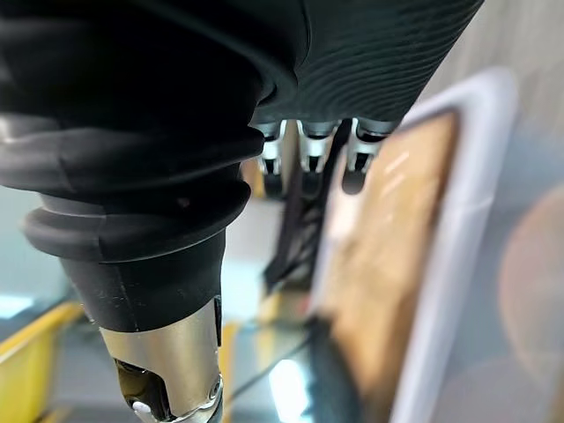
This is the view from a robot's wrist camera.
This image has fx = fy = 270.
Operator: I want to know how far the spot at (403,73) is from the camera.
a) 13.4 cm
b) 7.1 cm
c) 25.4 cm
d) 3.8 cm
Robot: b) 7.1 cm
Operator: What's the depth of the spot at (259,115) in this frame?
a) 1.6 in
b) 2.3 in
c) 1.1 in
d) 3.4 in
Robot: d) 3.4 in
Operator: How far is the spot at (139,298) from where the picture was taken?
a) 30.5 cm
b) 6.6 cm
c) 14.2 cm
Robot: b) 6.6 cm
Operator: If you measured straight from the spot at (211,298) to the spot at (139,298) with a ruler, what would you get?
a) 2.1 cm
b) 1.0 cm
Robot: a) 2.1 cm
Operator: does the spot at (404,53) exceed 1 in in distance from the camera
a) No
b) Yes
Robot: b) Yes
